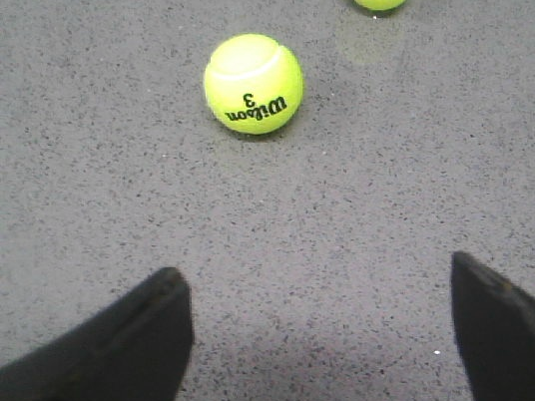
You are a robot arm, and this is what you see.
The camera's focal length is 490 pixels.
(1) Grasp planning: width of the tennis ball located at (254, 81)? Measure in meters.
Solution: 0.066
(2) distance from camera to the tennis ball located at (254, 81)? Measure in meters.
Solution: 0.312
